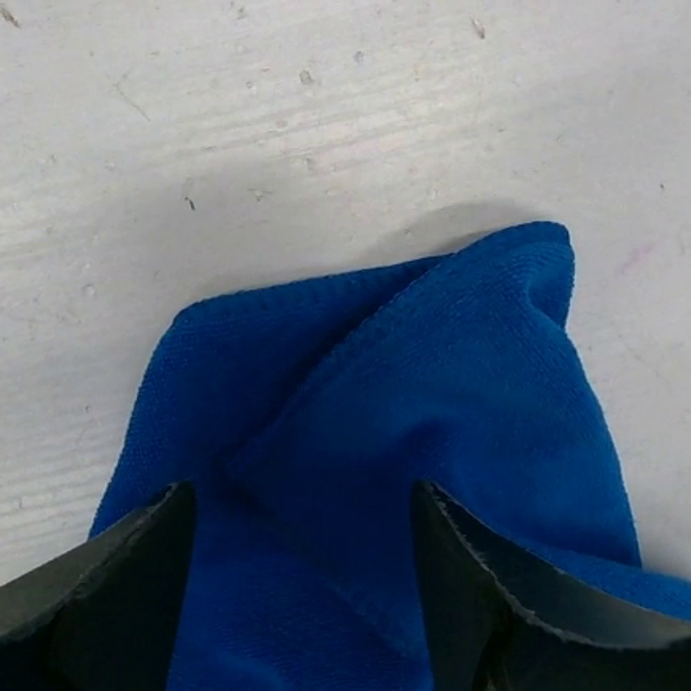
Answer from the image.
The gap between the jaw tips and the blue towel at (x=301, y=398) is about 23 mm.
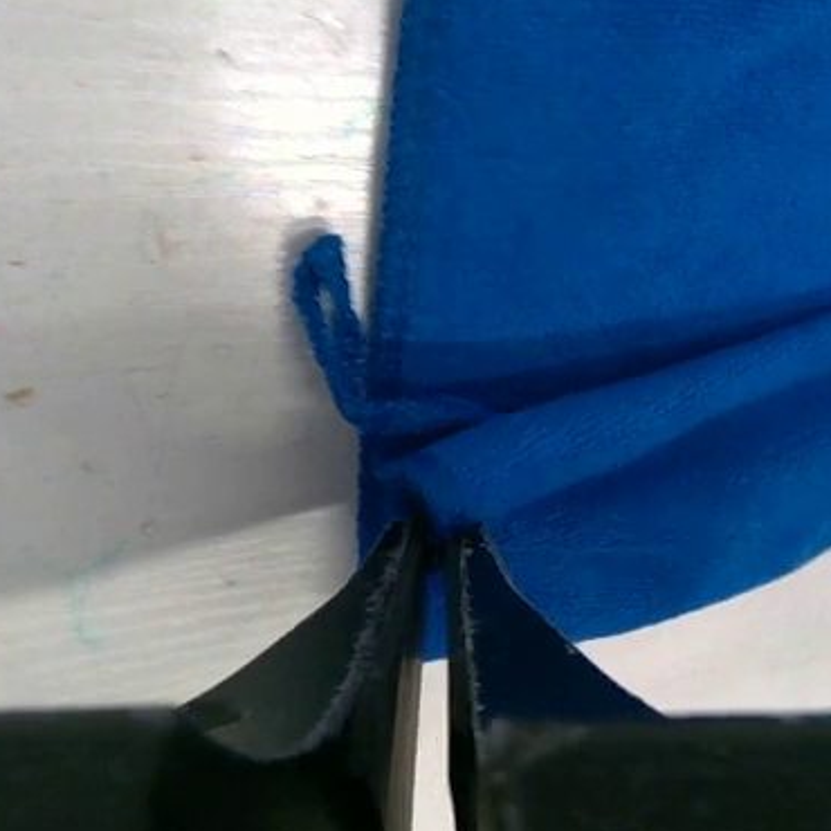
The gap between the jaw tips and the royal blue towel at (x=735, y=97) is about 88 mm.
